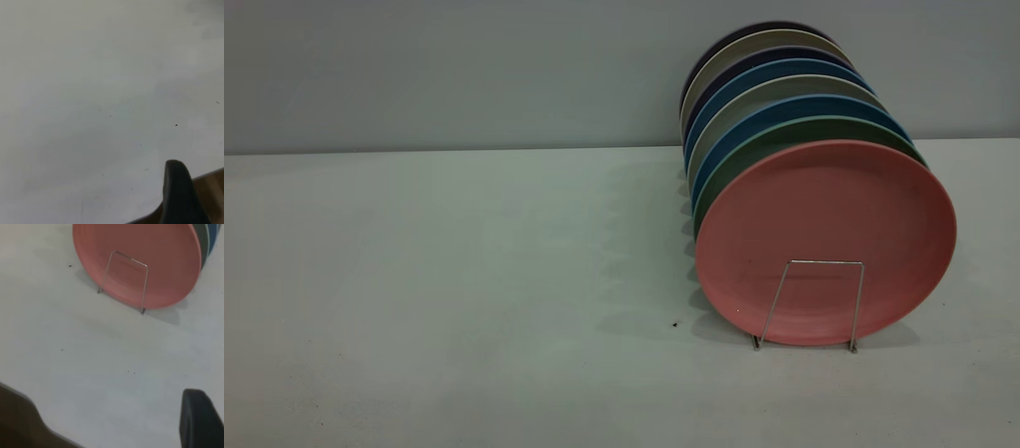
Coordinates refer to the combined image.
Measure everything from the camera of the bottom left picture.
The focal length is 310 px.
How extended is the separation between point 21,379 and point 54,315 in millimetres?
119

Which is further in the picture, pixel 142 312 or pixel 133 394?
pixel 142 312

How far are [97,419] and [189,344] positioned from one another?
193 millimetres

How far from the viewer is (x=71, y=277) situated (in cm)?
54.5

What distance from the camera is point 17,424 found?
123.0cm

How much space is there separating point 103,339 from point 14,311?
151 millimetres

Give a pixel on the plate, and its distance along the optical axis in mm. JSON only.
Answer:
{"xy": [147, 240], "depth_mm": 441}

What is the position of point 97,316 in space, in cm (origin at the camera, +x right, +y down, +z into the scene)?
(-2.4, -3.3, 51.0)

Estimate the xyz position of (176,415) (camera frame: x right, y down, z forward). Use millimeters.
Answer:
(90, 112, 438)

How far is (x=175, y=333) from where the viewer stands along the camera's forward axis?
1.669 feet

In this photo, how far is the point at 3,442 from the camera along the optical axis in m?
1.192

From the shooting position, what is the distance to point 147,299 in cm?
50.9

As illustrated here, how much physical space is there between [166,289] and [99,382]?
0.582ft

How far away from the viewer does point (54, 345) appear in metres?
0.474

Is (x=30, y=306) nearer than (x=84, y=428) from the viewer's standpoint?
No

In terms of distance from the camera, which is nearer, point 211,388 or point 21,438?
point 211,388

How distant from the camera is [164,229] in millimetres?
415

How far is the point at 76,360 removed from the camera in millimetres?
465
